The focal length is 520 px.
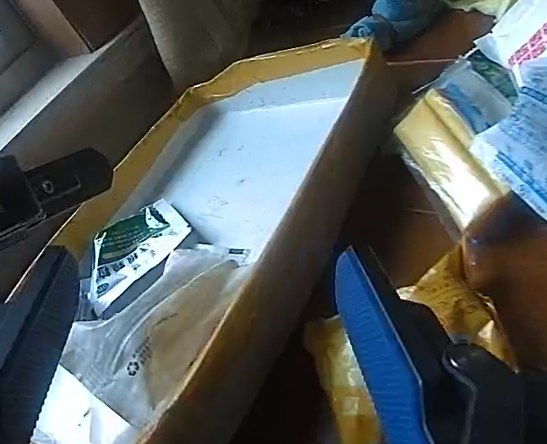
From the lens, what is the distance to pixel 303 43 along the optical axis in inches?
17.91

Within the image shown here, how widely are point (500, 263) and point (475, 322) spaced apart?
48mm

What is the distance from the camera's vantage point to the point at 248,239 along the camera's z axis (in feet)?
1.016

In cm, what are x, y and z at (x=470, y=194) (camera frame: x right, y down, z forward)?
(8.7, -0.9, 21.7)

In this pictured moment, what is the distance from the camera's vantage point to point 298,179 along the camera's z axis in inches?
12.74

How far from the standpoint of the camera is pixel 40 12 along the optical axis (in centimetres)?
44.2

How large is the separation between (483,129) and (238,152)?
0.632ft

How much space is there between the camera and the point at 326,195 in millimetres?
255

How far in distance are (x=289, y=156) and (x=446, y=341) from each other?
0.265 meters

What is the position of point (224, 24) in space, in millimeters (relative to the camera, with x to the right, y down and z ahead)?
(-41, -171, 429)

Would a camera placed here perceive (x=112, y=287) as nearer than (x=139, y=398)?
No

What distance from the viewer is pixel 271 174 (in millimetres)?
342

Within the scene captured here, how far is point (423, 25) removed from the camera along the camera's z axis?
36.7cm

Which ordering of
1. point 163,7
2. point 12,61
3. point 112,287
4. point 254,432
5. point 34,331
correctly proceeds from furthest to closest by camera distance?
point 12,61, point 163,7, point 112,287, point 254,432, point 34,331

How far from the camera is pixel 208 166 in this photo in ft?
1.268

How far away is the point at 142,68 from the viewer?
0.466 meters

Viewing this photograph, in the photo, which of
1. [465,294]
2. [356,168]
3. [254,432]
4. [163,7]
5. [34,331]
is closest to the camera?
[34,331]

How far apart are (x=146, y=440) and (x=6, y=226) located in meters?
0.099

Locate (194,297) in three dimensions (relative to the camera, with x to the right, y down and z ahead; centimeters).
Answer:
(-3.7, 3.7, 24.9)

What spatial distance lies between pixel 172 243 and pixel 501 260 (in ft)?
0.644

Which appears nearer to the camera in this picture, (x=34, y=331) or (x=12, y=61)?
(x=34, y=331)

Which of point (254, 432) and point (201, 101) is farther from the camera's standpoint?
point (201, 101)
